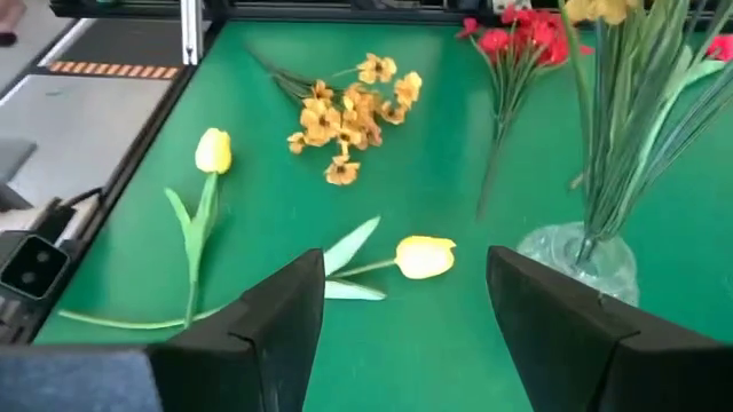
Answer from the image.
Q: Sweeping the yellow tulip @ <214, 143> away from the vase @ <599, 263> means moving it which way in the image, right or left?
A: left
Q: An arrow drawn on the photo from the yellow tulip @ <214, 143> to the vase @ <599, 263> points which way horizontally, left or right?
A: right
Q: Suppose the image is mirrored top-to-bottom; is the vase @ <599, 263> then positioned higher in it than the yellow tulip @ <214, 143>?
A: yes
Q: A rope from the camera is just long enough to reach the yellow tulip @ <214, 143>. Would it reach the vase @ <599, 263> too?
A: yes
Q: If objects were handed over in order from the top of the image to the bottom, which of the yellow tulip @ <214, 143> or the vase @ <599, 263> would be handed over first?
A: the yellow tulip
